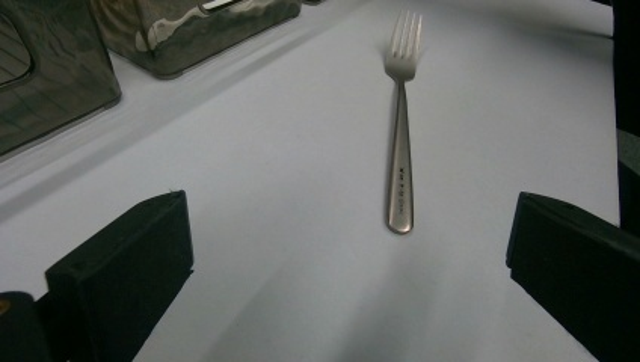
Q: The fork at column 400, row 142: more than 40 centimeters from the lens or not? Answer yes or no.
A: no
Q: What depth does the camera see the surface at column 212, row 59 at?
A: about 22.3 centimeters
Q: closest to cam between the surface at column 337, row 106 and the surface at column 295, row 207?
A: the surface at column 295, row 207
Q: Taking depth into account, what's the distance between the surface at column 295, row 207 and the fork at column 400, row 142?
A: about 7.5 centimeters
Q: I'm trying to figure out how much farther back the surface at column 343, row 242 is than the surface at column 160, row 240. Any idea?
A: about 7.4 centimeters
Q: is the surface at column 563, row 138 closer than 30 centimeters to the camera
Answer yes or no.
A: yes
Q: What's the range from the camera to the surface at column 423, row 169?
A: about 18.2 centimeters
